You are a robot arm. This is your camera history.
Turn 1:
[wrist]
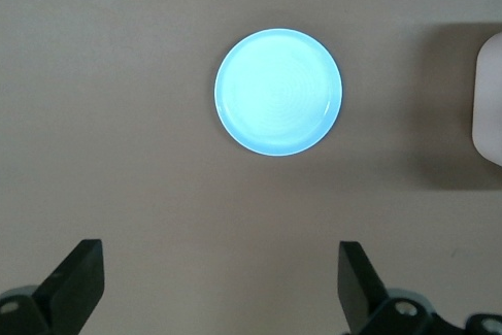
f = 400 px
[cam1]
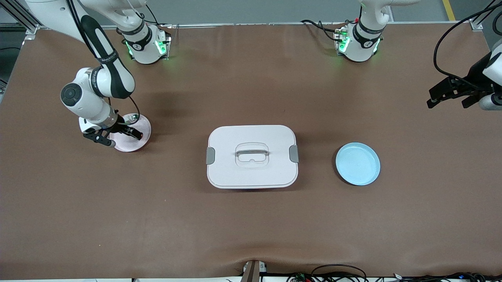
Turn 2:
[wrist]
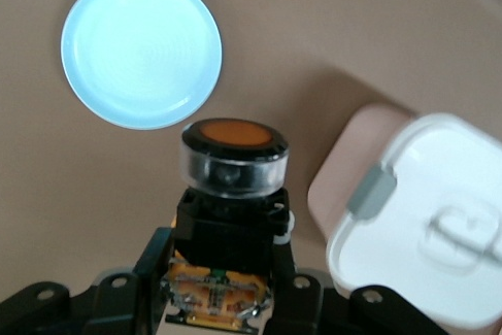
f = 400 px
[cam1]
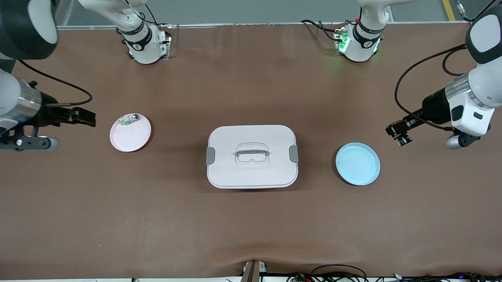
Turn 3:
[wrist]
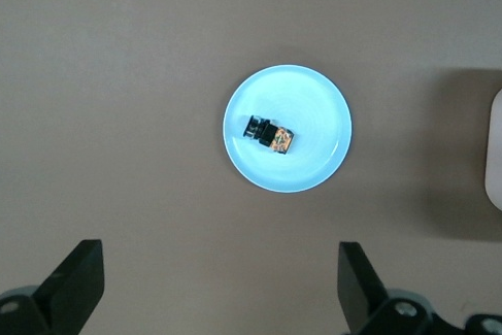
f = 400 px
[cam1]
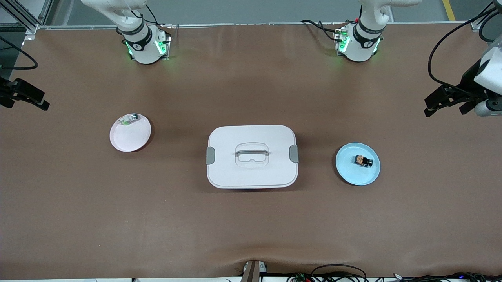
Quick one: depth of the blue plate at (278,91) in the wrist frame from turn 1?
~23.5 in
